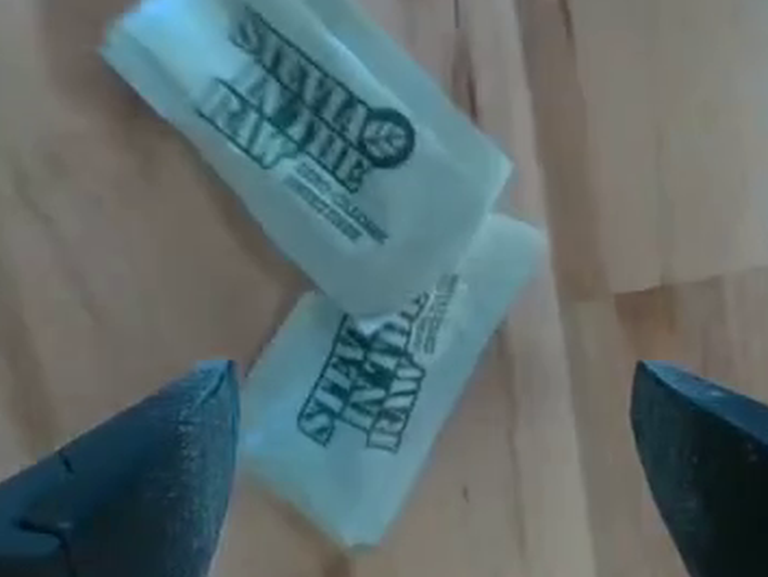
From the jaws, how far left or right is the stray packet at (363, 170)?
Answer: Left: 0.5 inches.
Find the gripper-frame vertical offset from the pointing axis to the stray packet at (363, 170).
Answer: Up: 1.2 inches.
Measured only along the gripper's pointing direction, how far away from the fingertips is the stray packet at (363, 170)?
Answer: 0.7 inches.
